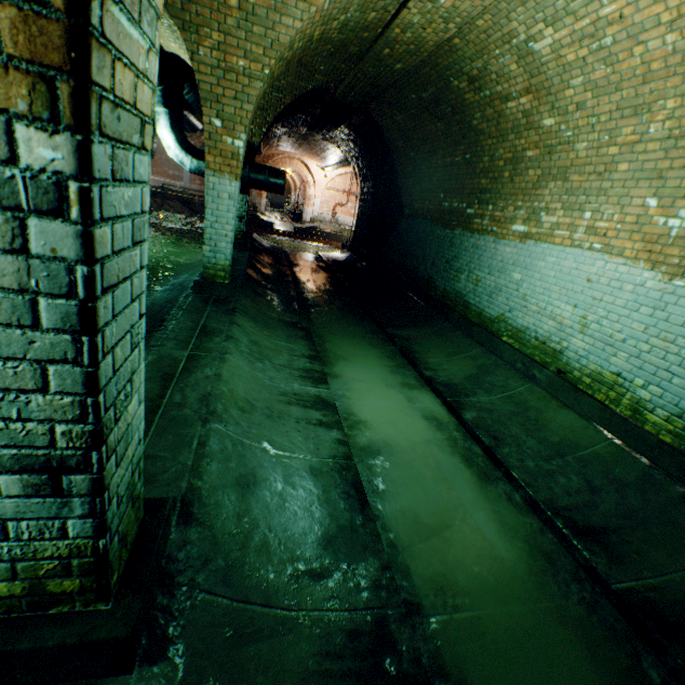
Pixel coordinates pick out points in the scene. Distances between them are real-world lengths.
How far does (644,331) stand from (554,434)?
1.50m

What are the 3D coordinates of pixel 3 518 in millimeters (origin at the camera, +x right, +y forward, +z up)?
(-1029, 1051, -534)

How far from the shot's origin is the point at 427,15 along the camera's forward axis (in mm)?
4497

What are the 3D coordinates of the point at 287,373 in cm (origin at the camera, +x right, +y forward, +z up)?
(-70, 441, -39)

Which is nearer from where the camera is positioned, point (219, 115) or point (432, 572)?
point (432, 572)

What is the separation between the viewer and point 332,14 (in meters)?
4.45

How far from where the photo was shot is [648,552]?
2806 millimetres

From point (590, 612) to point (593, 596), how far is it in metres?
0.16

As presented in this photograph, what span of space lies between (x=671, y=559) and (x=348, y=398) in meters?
3.24

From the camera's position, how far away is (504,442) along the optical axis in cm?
399

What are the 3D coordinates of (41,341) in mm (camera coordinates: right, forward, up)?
(-757, 870, 1)

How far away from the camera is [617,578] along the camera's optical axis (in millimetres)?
2574

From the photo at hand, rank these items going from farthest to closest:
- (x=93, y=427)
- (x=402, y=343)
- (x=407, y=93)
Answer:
(x=407, y=93)
(x=402, y=343)
(x=93, y=427)

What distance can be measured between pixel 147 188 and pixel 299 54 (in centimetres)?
568

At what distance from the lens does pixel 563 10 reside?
3735 mm

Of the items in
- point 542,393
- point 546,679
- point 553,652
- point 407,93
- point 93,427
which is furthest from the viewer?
point 407,93

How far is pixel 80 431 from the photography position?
3.24ft

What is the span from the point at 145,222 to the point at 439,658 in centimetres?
265

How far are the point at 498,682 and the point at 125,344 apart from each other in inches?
102

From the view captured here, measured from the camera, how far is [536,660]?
2.07m

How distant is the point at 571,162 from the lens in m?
4.75

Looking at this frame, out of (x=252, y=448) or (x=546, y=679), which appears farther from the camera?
(x=252, y=448)

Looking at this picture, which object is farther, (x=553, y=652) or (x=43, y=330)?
(x=553, y=652)
